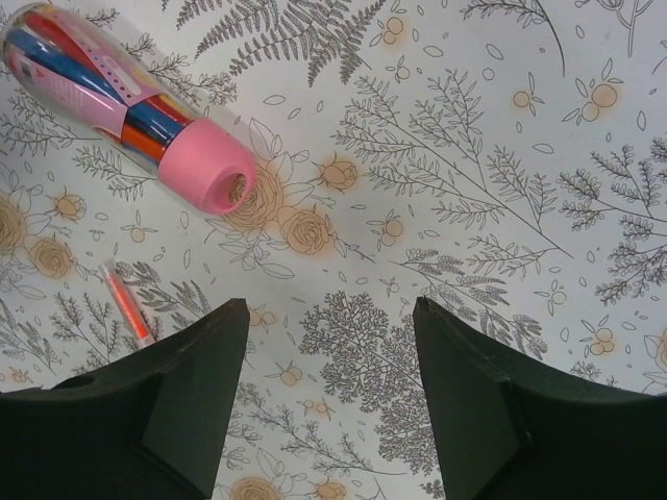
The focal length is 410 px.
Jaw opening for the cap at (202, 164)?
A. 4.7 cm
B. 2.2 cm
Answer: A
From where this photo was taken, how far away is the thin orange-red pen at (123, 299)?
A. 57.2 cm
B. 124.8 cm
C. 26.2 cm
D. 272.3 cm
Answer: C
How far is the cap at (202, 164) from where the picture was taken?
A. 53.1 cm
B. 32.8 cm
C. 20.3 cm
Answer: C
